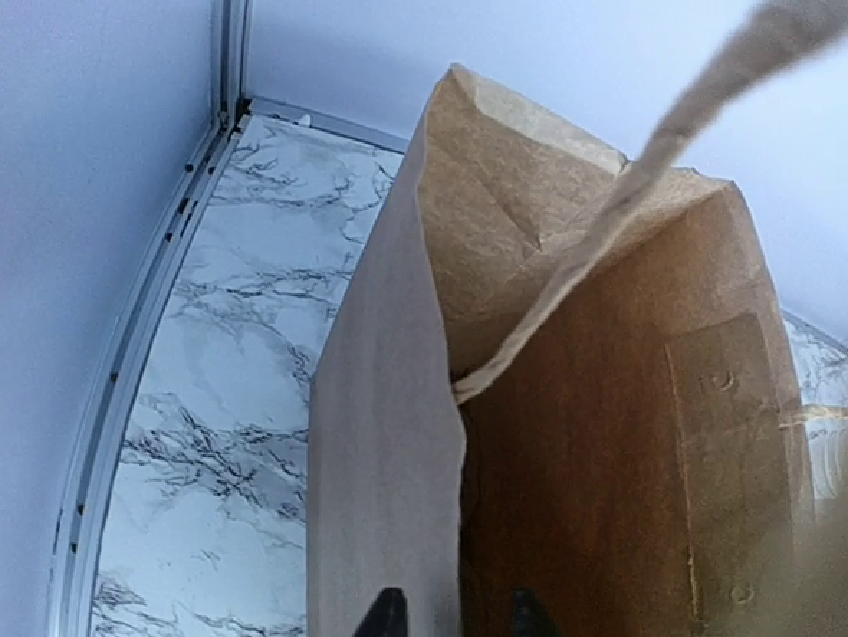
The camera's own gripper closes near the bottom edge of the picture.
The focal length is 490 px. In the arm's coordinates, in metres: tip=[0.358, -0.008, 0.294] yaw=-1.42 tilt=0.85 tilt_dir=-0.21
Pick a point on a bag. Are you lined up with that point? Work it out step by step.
Bag: at (598, 319)
Where the gripper would land if lowered vertically: (457, 607)
Error right in the picture ≈ 0.098 m
Error up in the picture ≈ 0.107 m
Picture right, in the arm's axes = (cos(yaw), sin(yaw)) = (cos(-1.42), sin(-1.42)) = (0.150, -0.989)
Picture up, in the arm's axes = (-sin(yaw), cos(yaw)) = (0.989, 0.150)
Move = error right · picture right + error up · picture up = 0.098 · (0.150, -0.989) + 0.107 · (0.989, 0.150) = (0.121, -0.081) m
Target = tip + move = (0.358, -0.008) + (0.121, -0.081) = (0.479, -0.089) m
Length of the move = √(0.121² + (-0.081)²) = 0.146 m
Lined up (within 0.02 m)? 0.146 ≥ 0.02, so no
